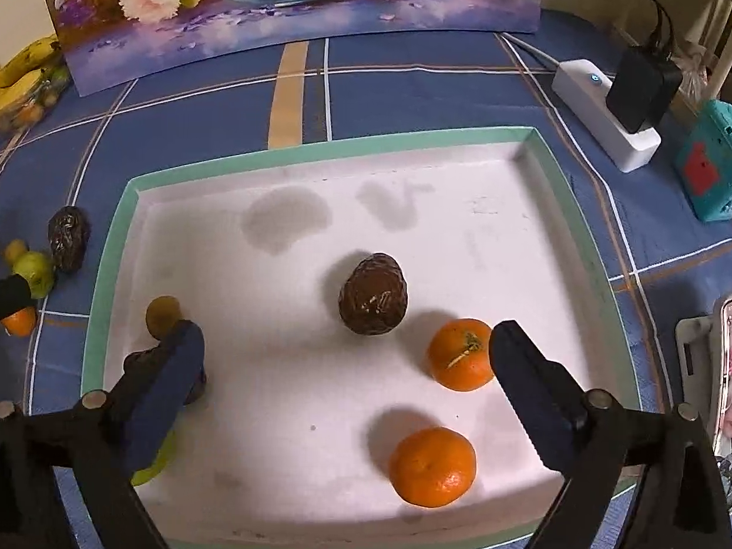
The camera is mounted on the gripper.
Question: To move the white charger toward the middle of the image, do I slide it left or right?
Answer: Left.

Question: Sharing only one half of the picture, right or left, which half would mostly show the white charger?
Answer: Right.

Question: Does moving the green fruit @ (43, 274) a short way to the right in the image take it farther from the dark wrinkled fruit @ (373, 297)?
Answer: No.

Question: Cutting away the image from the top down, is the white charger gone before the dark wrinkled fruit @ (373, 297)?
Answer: Yes.

